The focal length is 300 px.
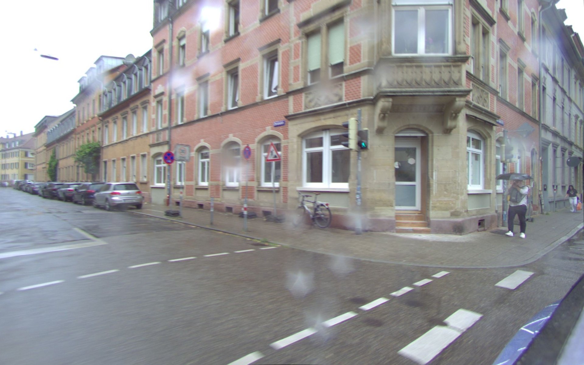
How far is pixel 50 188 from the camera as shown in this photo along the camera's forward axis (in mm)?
26659

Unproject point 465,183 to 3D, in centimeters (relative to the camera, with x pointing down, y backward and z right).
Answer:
(13, -894, 525)

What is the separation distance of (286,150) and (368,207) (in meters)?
3.99

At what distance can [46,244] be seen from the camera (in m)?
7.04

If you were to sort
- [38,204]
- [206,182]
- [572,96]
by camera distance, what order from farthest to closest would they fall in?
1. [572,96]
2. [38,204]
3. [206,182]

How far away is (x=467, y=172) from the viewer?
357 inches

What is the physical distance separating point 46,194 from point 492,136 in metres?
34.1

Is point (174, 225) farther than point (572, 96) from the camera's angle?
No

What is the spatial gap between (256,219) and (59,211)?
34.4 ft

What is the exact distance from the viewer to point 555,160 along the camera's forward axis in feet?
59.7

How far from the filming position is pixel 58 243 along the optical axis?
720 centimetres

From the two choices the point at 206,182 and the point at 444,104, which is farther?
the point at 206,182

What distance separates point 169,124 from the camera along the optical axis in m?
18.5

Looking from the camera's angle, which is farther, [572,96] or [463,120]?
[572,96]

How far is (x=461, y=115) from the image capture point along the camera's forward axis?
28.9 feet

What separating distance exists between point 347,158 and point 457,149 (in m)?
3.58

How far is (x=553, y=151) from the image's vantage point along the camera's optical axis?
18109 mm

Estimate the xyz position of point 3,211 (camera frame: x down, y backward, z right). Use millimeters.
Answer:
(1510, -14437, -13600)

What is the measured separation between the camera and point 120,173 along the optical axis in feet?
83.2

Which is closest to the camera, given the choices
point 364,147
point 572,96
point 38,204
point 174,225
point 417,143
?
point 364,147

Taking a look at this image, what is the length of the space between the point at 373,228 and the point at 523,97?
11.3 m

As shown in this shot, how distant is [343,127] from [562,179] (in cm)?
1890

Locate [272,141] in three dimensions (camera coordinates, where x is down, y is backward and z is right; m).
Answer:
(-1.36, -11.39, -0.58)
